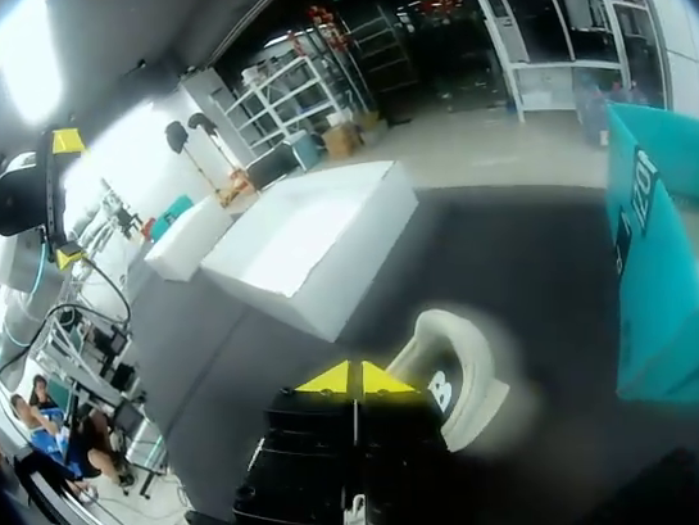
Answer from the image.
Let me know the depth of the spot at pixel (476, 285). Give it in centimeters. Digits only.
30.3

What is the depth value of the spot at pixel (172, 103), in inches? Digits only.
130.2

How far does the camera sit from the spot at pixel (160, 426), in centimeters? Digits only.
39.6

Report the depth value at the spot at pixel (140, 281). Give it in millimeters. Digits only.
1426

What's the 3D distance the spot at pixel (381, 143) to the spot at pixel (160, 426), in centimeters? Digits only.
322.1

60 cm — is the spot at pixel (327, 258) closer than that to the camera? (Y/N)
Y

